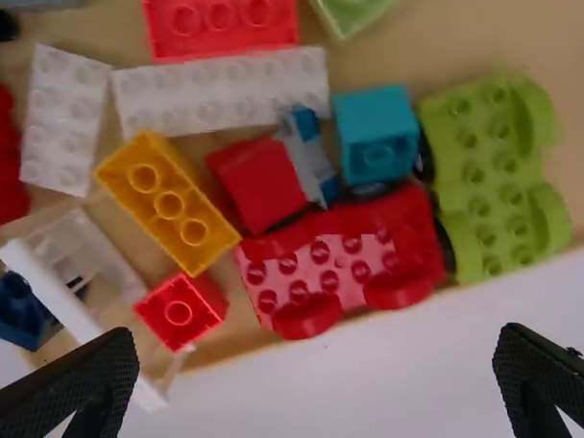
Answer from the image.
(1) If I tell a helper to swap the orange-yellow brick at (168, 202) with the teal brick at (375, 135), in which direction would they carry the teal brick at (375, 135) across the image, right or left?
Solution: Left.
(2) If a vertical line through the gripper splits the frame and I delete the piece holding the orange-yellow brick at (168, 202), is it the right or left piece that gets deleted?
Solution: Left.
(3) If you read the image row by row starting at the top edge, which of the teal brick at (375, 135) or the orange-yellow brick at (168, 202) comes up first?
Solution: The teal brick.
